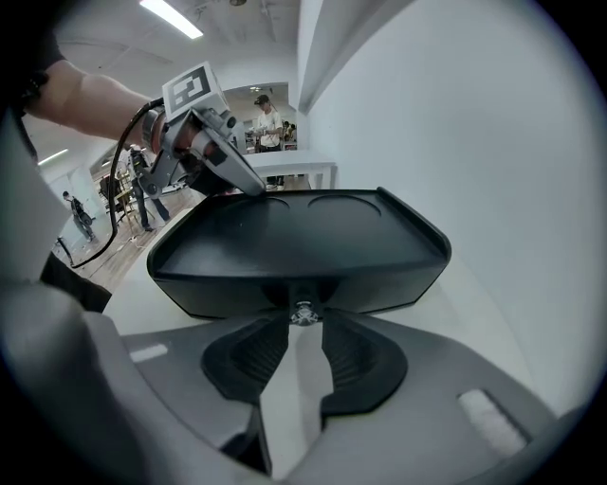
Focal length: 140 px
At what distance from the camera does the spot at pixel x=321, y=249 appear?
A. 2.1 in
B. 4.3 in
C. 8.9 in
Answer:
B. 4.3 in
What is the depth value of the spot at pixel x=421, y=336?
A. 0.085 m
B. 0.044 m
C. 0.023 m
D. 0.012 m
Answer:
B. 0.044 m
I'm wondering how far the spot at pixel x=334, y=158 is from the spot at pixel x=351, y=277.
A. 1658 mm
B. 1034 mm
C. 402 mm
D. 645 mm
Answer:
B. 1034 mm
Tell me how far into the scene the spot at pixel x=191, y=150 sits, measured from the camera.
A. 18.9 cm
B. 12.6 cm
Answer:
B. 12.6 cm
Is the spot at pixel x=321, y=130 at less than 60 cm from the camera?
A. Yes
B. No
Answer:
B. No
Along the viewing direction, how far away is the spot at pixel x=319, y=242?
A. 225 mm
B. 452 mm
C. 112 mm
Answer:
C. 112 mm
